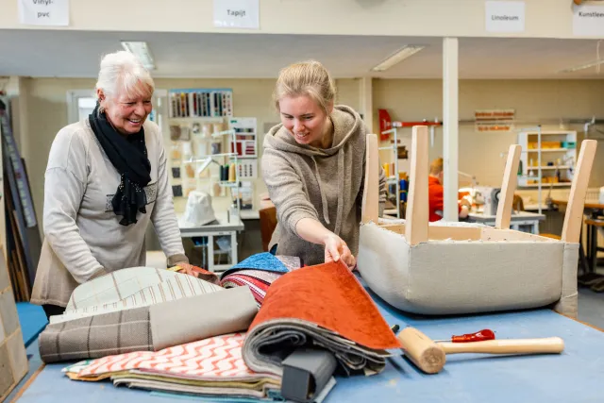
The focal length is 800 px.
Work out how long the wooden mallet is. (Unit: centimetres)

Looks like 35cm.

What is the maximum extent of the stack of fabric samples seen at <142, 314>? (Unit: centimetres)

I'd put the stack of fabric samples seen at <142, 314> at 49cm.

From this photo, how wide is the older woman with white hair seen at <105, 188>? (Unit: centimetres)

I'd estimate 39cm.

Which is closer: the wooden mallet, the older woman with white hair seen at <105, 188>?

The nearer one is the wooden mallet.

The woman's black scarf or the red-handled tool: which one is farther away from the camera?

The woman's black scarf lies farther out.

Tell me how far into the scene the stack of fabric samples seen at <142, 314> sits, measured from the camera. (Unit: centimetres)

182cm, roughly.

